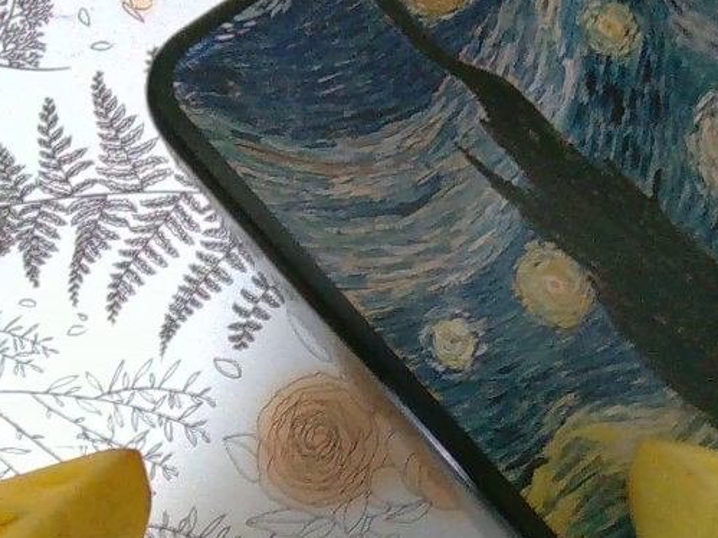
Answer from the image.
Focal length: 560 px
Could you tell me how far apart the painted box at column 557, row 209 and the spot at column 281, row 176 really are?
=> 5.1 centimeters
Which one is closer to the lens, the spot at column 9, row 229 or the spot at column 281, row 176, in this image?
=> the spot at column 281, row 176
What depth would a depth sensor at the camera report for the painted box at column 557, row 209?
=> 10.2 centimeters
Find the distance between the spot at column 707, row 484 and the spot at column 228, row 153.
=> 9.1 centimeters
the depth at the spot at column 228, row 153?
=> 10.3 centimeters
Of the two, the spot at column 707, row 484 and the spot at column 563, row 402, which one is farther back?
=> the spot at column 563, row 402
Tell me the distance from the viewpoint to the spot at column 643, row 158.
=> 10.5 centimeters
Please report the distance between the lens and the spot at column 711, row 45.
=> 11.2 centimeters
